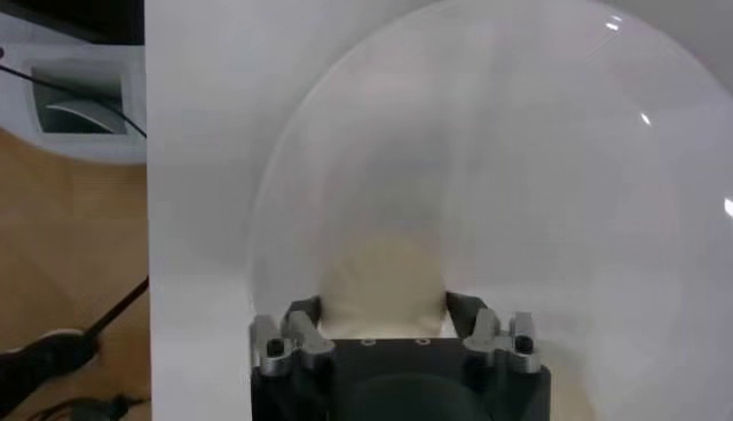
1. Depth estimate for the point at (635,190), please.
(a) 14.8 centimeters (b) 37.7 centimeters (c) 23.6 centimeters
(c)
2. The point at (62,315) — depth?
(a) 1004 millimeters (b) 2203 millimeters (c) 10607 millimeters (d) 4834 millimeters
(a)
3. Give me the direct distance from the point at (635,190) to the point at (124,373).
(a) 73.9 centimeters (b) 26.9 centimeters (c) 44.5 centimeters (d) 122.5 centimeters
(d)
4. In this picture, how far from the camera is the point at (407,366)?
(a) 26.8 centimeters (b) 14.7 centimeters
(b)
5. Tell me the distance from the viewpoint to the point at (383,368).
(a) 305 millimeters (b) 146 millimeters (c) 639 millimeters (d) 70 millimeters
(b)
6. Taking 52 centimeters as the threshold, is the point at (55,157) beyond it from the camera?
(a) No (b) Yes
(b)
